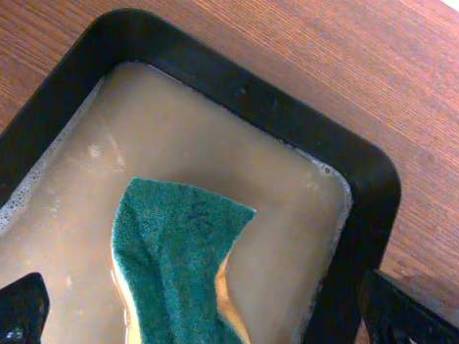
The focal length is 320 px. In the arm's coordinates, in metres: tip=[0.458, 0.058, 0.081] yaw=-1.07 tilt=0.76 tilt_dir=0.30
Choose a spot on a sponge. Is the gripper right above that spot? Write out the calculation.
Sponge: at (180, 224)
Where the gripper would land: (181, 281)
Offset right in the picture ≈ -0.001 m
Offset up in the picture ≈ 0.027 m
Picture right, in the arm's axes = (cos(yaw), sin(yaw)) = (cos(-1.07), sin(-1.07)) = (0.480, -0.877)
Picture up, in the arm's axes = (-sin(yaw), cos(yaw)) = (0.877, 0.480)
Move = offset right × picture right + offset up × picture up = -0.001 × (0.480, -0.877) + 0.027 × (0.877, 0.480) = (0.023, 0.014) m
New position = tip + move = (0.458, 0.058) + (0.023, 0.014) = (0.481, 0.072) m
Length of the move = √(0.023² + 0.014²) = 0.027 m
Lined up (within 0.02 m)? 0.027 ≥ 0.02, so no
